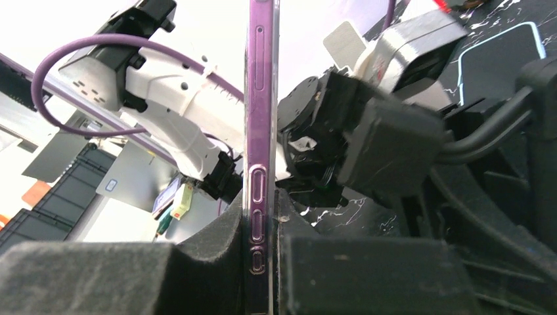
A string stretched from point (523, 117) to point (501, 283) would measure ten centimetres.
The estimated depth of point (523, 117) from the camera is eleven centimetres.
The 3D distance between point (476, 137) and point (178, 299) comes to thirteen centimetres.
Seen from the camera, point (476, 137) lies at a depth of eleven centimetres.
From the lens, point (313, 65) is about seventy-four centimetres away.
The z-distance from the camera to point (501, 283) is fifteen centimetres.
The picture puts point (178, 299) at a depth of three centimetres.
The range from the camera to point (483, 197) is fifteen centimetres.
